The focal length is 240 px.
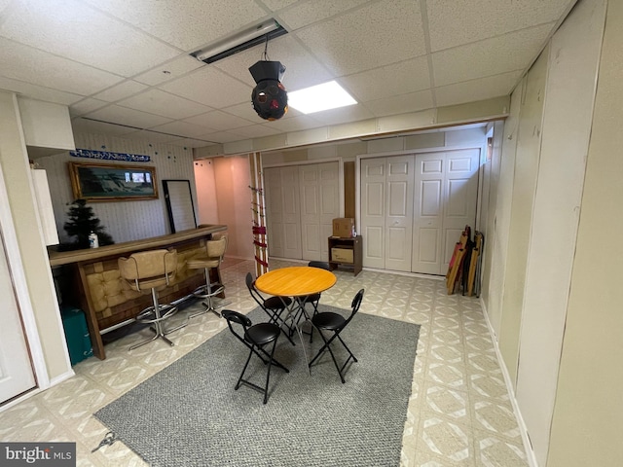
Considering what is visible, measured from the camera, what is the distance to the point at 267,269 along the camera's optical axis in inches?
186

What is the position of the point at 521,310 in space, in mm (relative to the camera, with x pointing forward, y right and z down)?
(1841, 1580, 583)

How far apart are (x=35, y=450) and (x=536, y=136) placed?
4075 mm

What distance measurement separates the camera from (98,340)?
2.56 meters

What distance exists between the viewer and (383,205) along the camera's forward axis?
4844 mm

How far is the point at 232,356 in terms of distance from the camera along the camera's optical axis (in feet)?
8.35

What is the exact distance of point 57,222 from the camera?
10.7 feet

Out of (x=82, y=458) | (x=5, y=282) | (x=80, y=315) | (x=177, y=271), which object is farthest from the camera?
(x=177, y=271)

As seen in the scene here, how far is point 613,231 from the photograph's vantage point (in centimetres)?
91

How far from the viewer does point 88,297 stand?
2518mm

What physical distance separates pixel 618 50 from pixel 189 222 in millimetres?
5390

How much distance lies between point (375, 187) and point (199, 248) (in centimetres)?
339

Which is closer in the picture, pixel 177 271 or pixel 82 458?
pixel 82 458

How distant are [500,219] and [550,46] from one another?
158 cm

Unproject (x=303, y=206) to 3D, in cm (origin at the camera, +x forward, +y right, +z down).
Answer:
(575, -19, -63)

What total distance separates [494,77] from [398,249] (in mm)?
3188

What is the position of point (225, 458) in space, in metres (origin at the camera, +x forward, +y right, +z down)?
(1.54, -0.54, 1.42)

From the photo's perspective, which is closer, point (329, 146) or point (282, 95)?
point (282, 95)

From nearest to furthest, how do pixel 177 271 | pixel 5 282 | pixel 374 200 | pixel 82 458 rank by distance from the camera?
pixel 82 458 < pixel 5 282 < pixel 177 271 < pixel 374 200

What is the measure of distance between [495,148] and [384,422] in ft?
10.9

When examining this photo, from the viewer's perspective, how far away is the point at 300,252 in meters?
6.03

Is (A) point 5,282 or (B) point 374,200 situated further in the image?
(B) point 374,200

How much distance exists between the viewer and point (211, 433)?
1.71 metres
